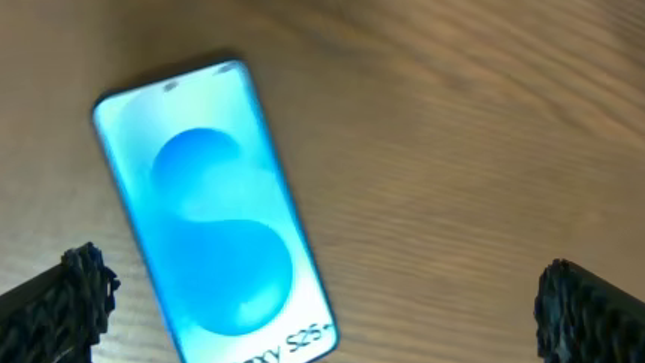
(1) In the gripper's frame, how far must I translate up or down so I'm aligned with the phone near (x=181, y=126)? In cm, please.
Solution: down by 3.4 cm
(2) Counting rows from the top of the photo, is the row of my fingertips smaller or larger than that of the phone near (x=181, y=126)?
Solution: larger
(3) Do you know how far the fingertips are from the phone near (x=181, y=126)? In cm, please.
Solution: approx. 15.5 cm
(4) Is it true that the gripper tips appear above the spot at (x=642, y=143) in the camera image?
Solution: no
